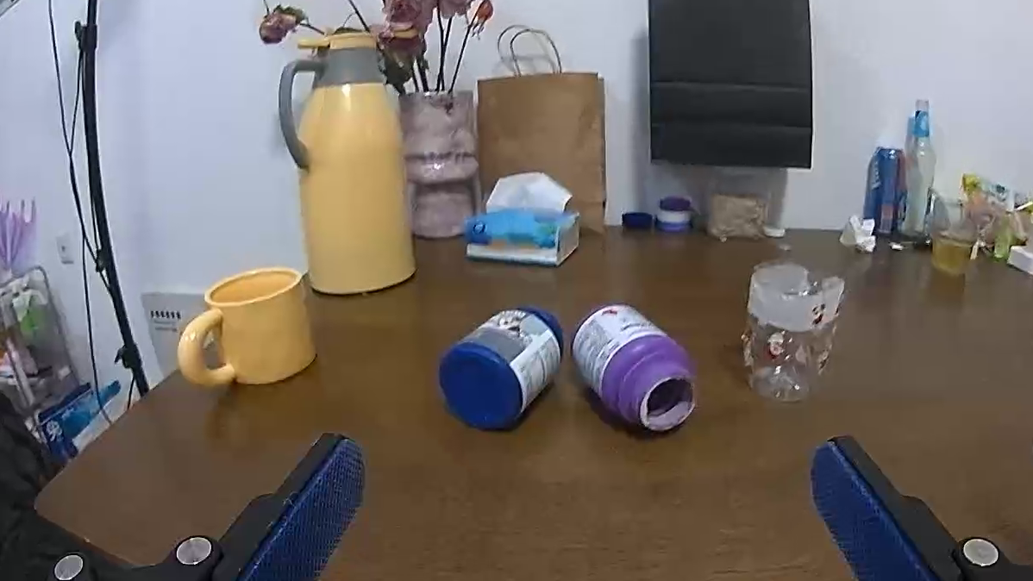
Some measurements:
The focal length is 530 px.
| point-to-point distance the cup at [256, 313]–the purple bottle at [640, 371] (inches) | 12 |
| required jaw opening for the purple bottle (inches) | 2 |
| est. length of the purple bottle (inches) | 4 |
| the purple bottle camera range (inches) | 13 |
